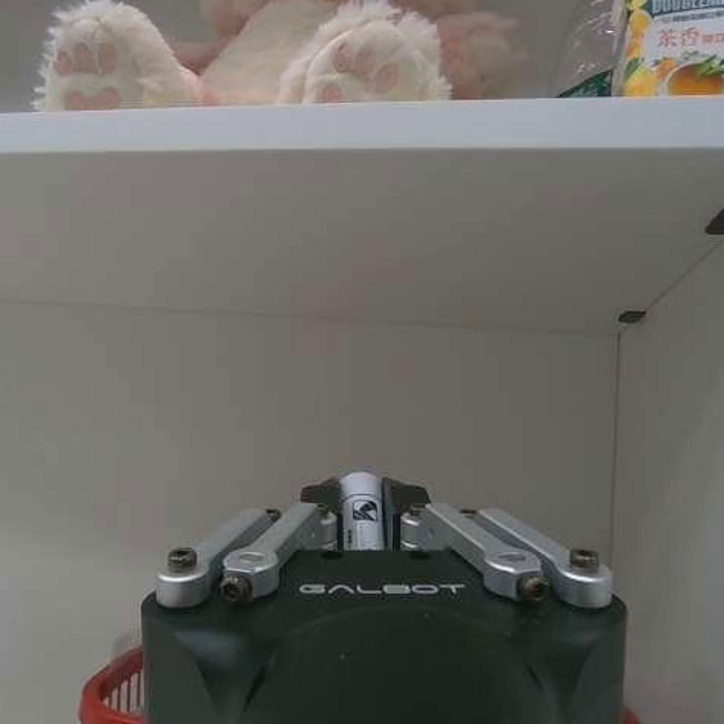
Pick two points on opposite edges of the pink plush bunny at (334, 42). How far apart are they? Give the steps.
Actual span ≈ 23.5 cm
Edge pixels: (46, 51), (509, 38)
Span in the image = sqrt((509 - 46)^2 + (51 - 38)^2) = 463 px
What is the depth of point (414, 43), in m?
0.231
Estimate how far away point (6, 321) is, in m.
0.503
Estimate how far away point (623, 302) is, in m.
0.326
